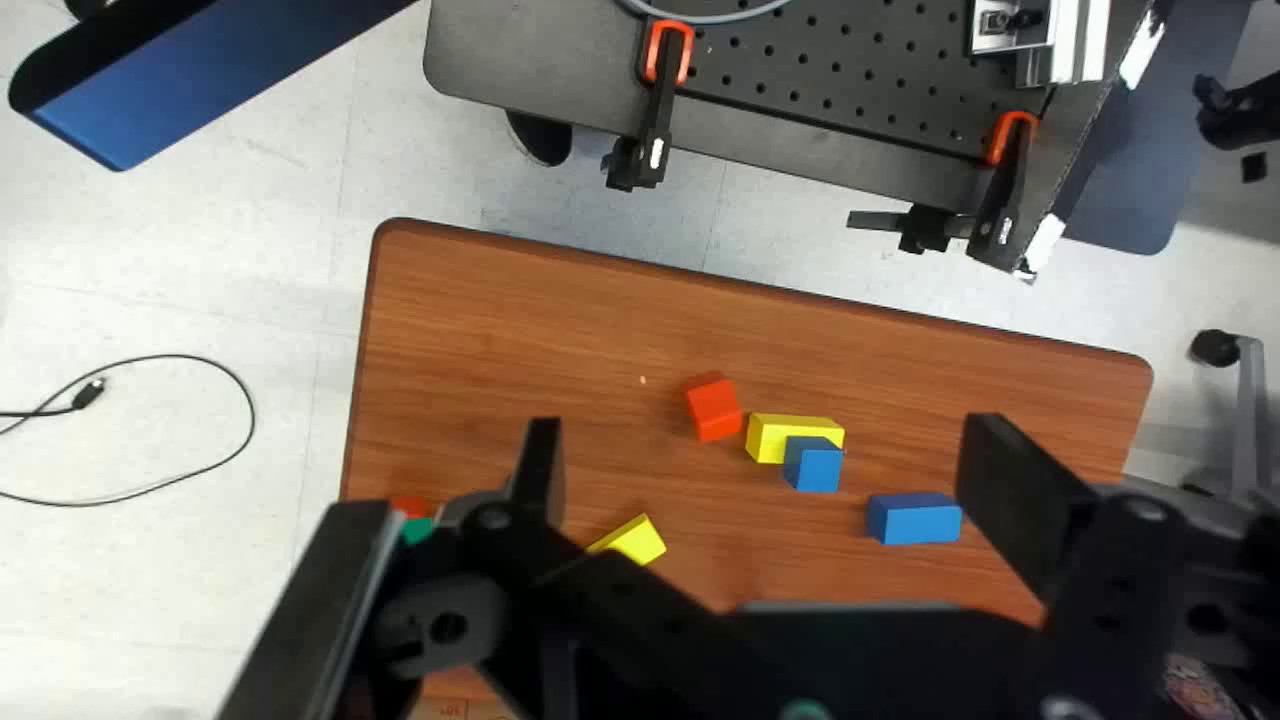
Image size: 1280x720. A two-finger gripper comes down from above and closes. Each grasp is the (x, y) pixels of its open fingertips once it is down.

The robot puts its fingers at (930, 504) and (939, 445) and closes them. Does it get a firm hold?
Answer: No

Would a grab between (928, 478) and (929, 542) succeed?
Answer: Yes

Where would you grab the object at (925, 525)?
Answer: [[863, 521], [954, 501]]

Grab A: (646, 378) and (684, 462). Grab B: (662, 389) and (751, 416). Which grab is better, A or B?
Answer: B

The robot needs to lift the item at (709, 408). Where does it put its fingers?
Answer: [[672, 415], [744, 393]]

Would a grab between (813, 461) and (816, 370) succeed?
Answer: No

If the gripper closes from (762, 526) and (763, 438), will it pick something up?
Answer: No

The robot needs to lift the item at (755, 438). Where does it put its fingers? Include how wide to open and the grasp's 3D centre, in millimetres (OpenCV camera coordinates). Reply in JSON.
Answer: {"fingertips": [[761, 500], [835, 403]], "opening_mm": 87, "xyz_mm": [111, 65, 523]}

